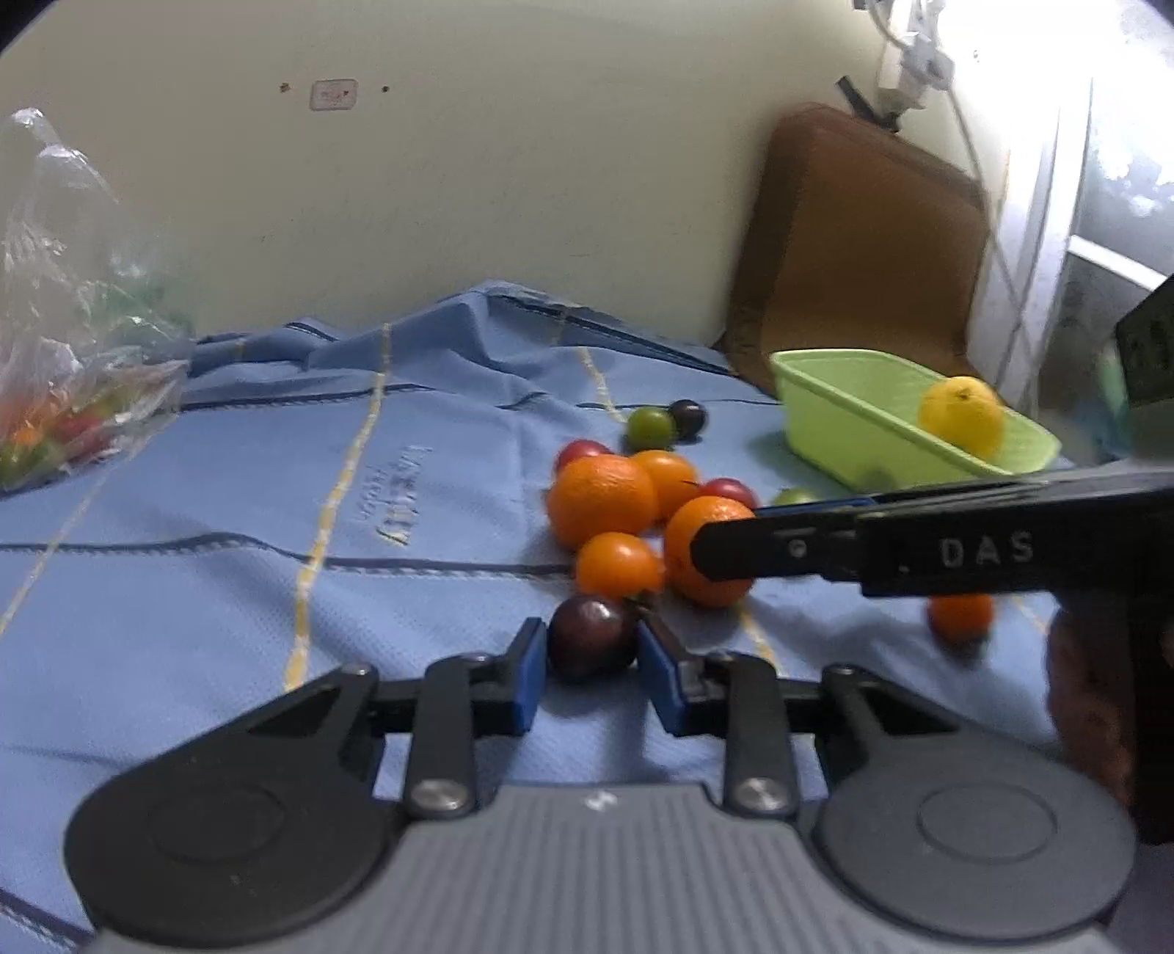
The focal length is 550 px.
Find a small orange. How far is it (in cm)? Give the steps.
Pixel: (613, 564)
Edge pixels: (575, 565), (662, 565)
Span in the image = 662 - 575 = 87 px
Physical span: about 2.8 cm
Distance = focal length * physical span / span in the image = 550 * 2.8 / 87 = 17.7 cm
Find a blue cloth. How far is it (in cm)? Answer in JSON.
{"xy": [156, 624], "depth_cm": 14.1}
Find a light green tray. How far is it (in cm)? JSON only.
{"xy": [850, 402], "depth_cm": 25.1}
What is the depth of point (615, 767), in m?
0.133
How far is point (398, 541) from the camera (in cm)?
19.9
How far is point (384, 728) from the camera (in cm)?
8.8
